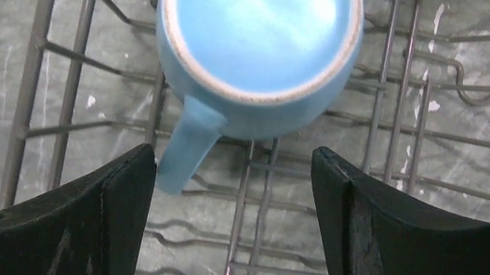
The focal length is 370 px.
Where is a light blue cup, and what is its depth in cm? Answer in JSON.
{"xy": [260, 19], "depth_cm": 10.5}
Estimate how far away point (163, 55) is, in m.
0.11
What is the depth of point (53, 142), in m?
0.21
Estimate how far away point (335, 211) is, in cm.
11.2
